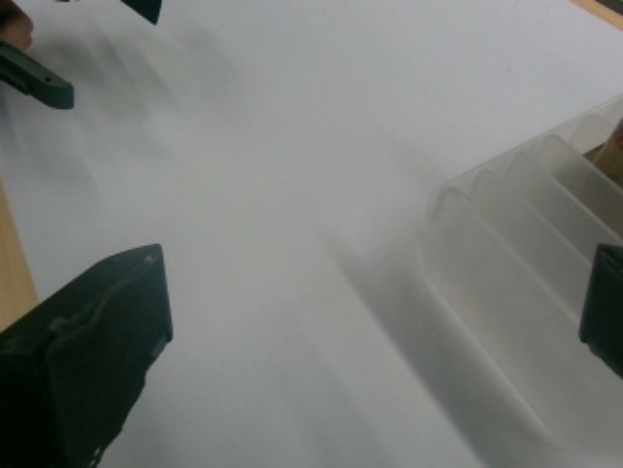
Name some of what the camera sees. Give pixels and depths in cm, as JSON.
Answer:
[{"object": "container", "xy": [520, 229], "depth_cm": 20.3}]

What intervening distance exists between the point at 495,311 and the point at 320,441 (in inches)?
4.40

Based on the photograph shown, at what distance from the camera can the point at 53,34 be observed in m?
0.373

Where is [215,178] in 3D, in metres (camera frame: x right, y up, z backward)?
(-0.064, 0.037, -0.286)

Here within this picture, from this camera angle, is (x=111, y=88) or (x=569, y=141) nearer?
(x=569, y=141)

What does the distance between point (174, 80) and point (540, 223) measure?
11.26 inches

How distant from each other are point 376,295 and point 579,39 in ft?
1.028

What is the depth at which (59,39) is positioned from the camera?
0.369m

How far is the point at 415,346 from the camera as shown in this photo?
221 mm

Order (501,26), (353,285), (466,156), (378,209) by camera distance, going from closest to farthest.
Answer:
(353,285) → (378,209) → (466,156) → (501,26)

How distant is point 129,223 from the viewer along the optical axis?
0.269 meters

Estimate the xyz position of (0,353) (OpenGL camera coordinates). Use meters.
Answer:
(-0.039, -0.015, -0.055)

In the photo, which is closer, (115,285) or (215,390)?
(115,285)

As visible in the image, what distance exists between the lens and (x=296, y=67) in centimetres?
34.6

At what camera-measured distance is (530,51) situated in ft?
1.154

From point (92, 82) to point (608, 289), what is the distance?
0.371 meters

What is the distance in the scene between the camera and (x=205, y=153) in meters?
0.299

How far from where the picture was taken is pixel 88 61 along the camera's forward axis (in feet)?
1.160
